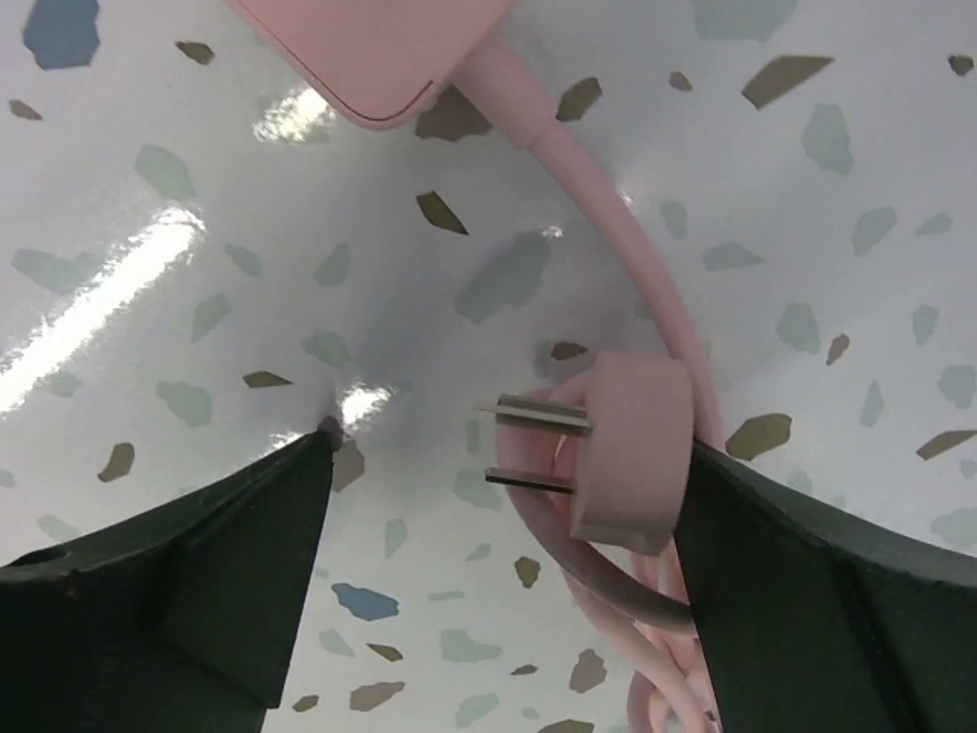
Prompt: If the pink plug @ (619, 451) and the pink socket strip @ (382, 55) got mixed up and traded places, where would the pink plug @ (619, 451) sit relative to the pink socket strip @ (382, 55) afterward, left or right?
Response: left

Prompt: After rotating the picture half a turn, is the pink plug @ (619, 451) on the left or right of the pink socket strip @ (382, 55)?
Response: left

